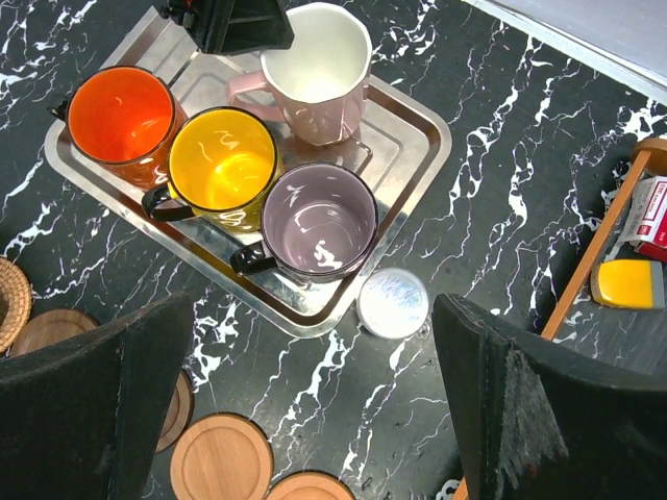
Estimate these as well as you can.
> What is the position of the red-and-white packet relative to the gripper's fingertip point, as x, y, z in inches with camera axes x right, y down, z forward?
(11.2, -1.4, 8.3)
